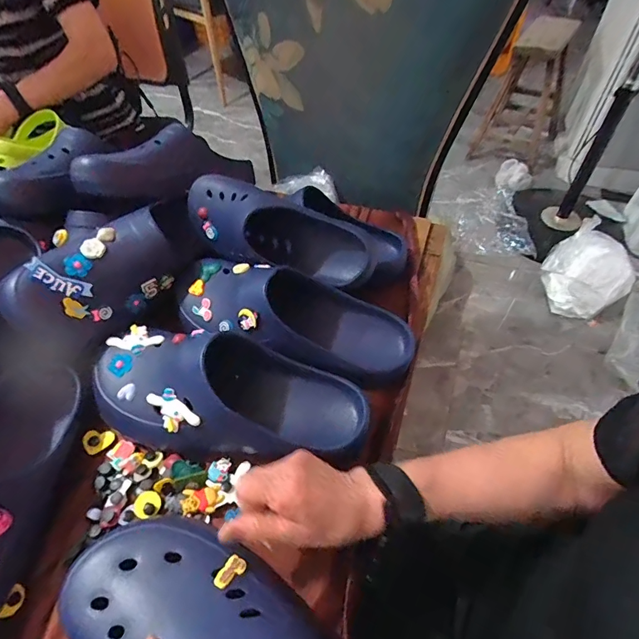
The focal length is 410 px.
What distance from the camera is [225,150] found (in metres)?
1.915

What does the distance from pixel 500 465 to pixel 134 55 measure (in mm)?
1330

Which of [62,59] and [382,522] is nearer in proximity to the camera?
[382,522]

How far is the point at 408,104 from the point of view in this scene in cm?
62.8

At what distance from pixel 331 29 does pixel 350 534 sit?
0.612m

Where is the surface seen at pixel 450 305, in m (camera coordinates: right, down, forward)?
(0.414, -0.045, 1.293)

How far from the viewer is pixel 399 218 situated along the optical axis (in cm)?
66.3

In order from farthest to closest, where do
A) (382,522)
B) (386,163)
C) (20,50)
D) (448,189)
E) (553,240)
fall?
(448,189) → (553,240) → (20,50) → (386,163) → (382,522)

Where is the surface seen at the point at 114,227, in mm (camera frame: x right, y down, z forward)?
(-236, -105, 471)

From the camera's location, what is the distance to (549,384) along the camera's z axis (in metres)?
1.112

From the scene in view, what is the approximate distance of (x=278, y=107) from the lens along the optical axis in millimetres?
680

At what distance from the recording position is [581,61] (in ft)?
5.616

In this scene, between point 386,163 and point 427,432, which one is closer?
point 386,163

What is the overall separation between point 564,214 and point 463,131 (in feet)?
1.845

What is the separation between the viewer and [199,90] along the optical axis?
2079 millimetres

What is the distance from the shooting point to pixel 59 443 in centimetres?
41.4

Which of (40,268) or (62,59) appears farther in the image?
(62,59)

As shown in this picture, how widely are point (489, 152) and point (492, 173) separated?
0.176m

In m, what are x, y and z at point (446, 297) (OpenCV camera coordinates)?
(0.406, -0.070, 1.310)

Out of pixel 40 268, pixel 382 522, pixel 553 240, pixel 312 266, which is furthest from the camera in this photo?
pixel 553 240

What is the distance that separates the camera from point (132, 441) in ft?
1.446

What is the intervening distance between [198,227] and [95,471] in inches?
12.34

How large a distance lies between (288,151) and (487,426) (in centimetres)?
80.6
